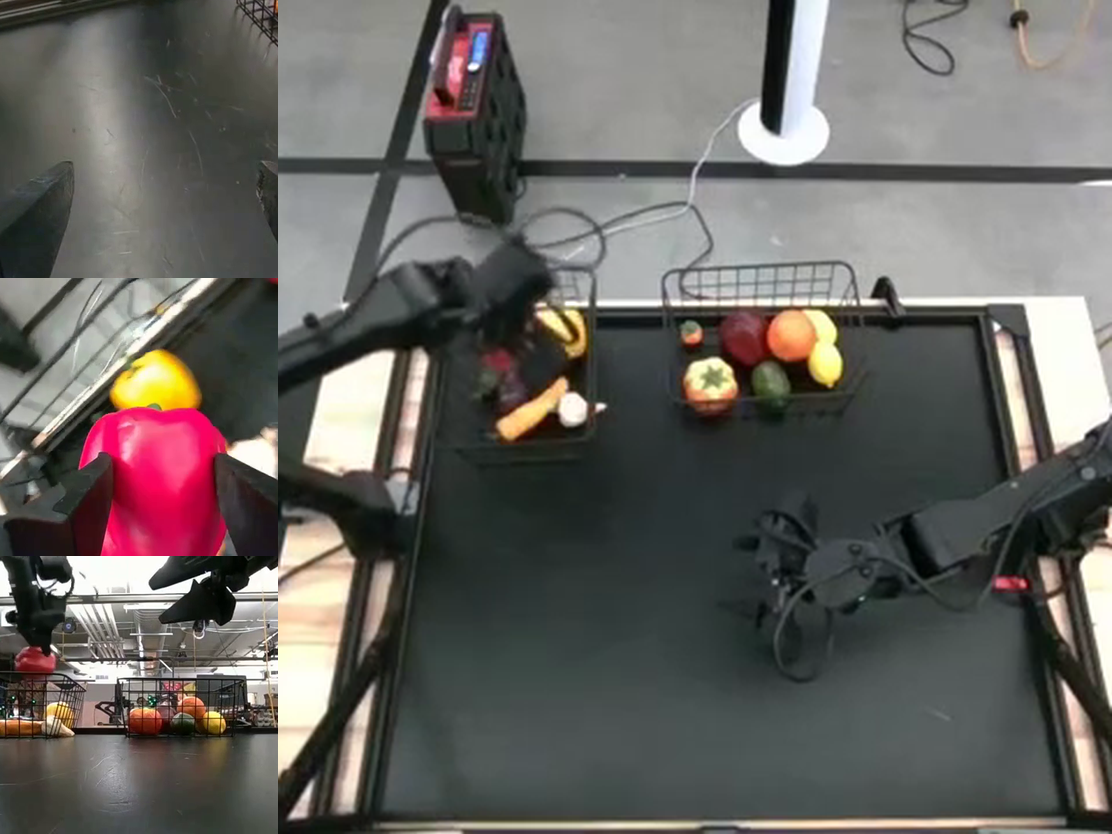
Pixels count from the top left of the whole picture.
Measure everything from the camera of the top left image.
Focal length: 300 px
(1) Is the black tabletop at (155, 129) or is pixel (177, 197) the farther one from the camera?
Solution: the black tabletop at (155, 129)
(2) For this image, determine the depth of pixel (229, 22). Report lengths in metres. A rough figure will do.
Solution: 0.44 m
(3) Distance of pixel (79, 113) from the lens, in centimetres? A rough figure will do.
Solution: 36 cm
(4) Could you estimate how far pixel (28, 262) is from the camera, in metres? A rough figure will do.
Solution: 0.07 m
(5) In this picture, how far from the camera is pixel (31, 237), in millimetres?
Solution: 75 mm
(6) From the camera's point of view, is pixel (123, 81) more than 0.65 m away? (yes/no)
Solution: no
